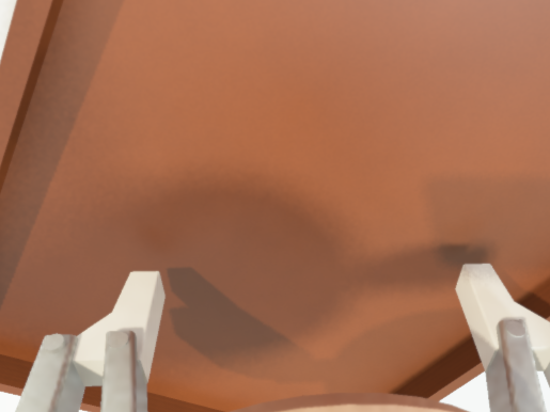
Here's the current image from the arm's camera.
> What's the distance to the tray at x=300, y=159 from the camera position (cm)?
13.1 centimeters.
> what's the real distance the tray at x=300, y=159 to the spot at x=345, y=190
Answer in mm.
16 millimeters.
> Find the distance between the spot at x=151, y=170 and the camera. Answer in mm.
134 millimeters.
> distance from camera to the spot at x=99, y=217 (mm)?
145 millimeters.
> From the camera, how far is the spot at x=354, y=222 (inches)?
5.7 inches.
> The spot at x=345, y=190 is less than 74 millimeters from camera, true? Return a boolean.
False
